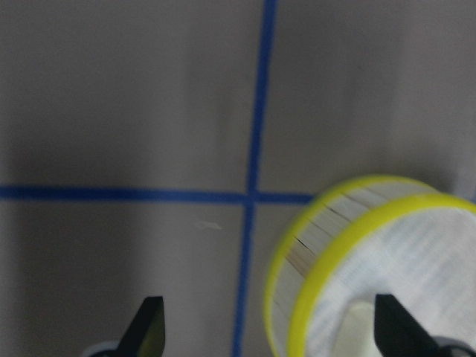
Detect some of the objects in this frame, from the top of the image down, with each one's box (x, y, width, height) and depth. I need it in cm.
yellow and white basket: [264, 176, 212, 181]; 30.0 cm
white object: [332, 301, 50, 56]; 27.7 cm

